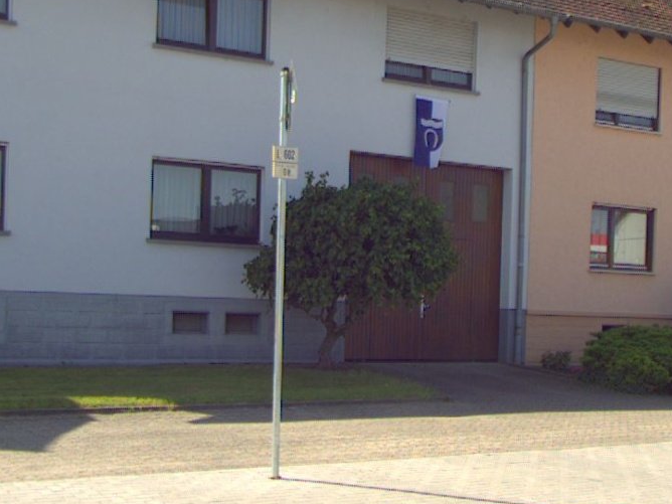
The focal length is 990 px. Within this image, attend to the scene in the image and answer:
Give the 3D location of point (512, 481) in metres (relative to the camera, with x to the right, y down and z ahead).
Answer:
(1.46, 1.82, 8.08)

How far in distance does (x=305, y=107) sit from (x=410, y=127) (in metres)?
2.11

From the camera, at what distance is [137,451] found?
864 centimetres

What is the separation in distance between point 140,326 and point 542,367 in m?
7.10

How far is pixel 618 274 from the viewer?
67.7 feet

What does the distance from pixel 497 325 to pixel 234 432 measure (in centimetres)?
1041

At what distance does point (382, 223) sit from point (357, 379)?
7.27 feet

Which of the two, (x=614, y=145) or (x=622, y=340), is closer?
(x=622, y=340)

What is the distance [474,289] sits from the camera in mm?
19392

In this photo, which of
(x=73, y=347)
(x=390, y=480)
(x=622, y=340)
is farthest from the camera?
(x=622, y=340)

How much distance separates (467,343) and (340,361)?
12.5ft

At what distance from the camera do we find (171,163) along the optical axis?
1679cm

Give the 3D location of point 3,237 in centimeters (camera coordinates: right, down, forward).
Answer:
(-504, -20, 1500)

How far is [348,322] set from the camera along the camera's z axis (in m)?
18.1

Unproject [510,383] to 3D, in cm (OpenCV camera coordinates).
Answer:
(274, 200, 1552)

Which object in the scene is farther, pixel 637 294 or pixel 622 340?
pixel 637 294

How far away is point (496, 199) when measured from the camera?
769 inches

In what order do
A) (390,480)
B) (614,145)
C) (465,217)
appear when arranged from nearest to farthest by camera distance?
(390,480)
(465,217)
(614,145)

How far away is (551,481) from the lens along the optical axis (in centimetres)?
824

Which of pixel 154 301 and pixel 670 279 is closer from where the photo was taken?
pixel 154 301

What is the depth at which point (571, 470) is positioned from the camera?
8.60 meters

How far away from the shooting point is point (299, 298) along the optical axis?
14832 millimetres

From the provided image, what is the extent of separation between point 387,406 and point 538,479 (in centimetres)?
435
